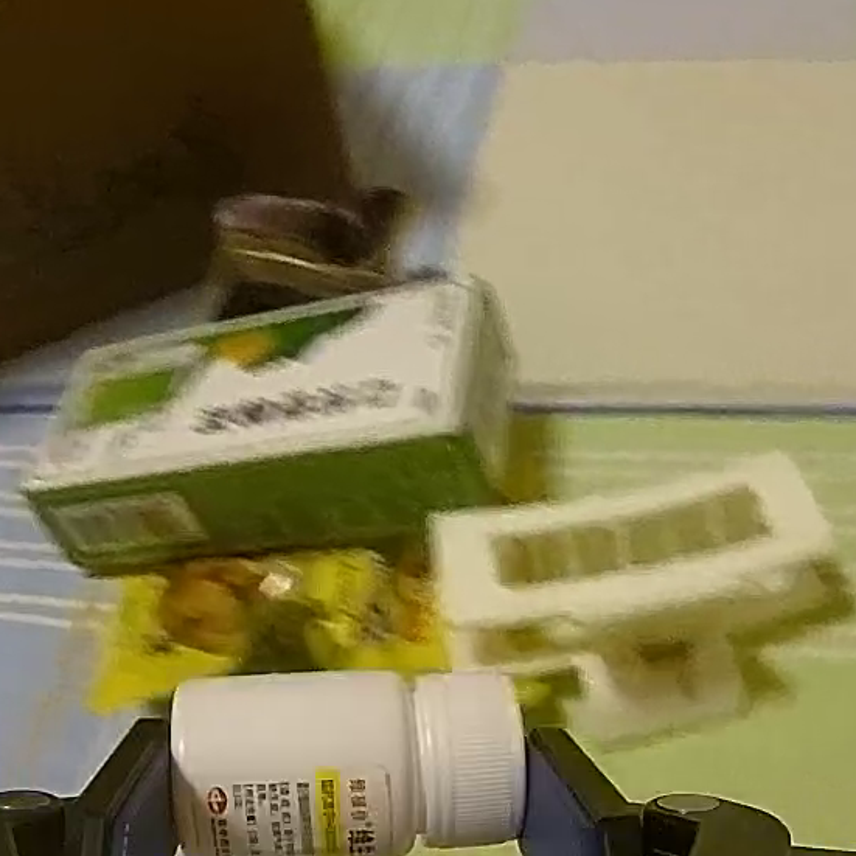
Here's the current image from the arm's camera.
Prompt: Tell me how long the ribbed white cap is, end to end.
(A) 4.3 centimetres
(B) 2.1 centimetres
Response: B

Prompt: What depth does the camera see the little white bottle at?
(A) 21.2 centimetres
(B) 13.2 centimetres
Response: B

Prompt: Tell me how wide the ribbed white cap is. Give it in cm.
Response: 1.3 centimetres.

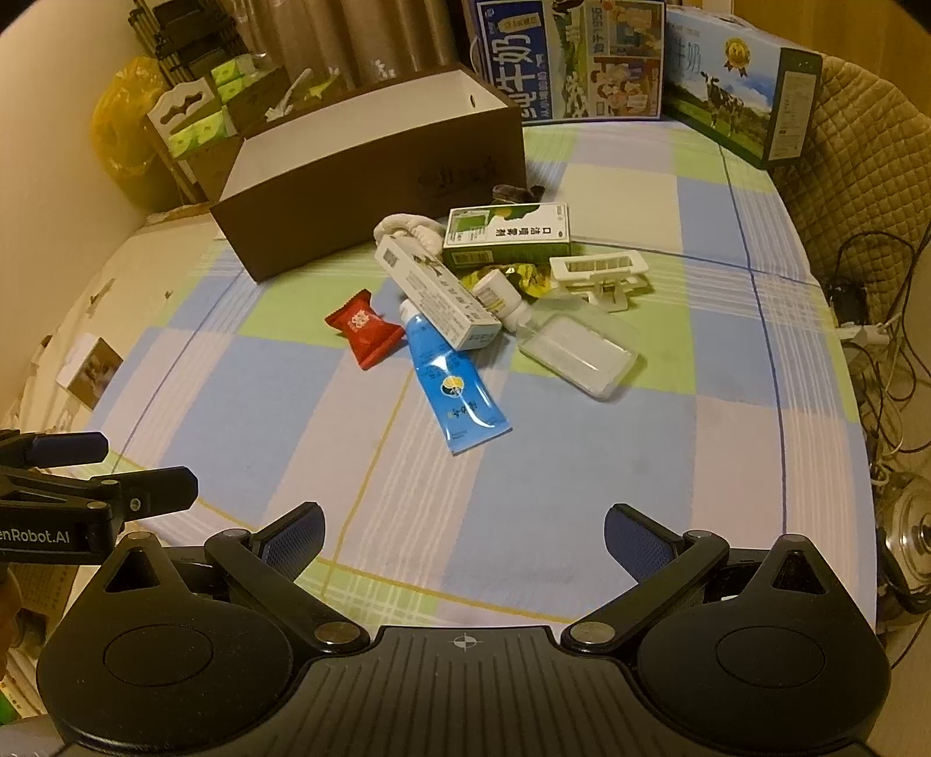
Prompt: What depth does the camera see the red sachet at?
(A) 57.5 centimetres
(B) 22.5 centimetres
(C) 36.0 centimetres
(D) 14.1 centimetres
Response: C

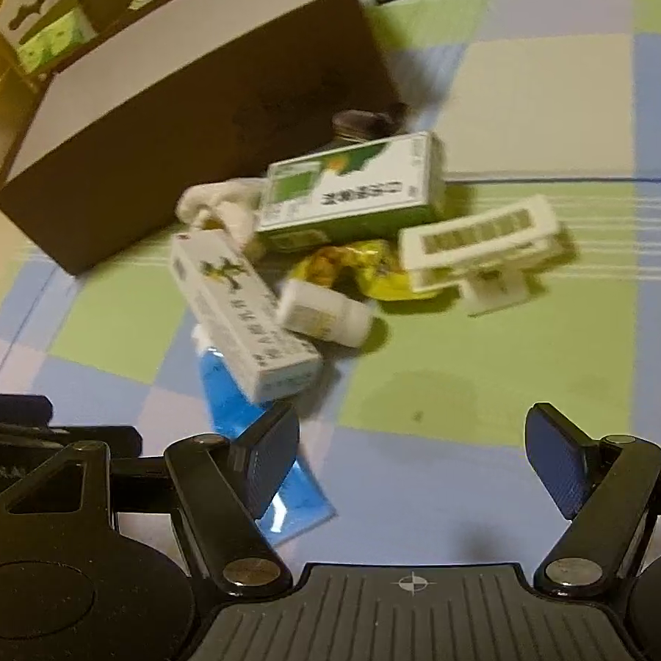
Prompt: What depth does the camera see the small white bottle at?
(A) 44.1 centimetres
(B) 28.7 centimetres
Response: B

